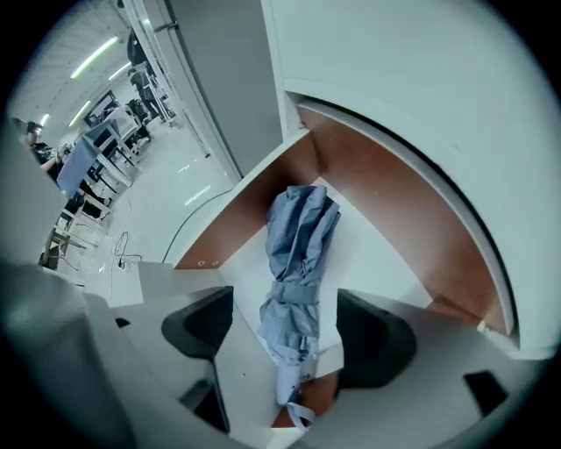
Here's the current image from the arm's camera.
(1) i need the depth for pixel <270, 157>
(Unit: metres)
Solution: 0.138
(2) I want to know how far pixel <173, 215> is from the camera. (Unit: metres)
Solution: 0.701
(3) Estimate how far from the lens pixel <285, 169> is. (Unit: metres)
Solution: 0.153
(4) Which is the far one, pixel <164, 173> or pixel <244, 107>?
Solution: pixel <164, 173>
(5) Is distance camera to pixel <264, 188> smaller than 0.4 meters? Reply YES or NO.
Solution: YES
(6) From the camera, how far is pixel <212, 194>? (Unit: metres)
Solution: 0.715
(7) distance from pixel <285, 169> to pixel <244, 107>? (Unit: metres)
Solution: 0.441
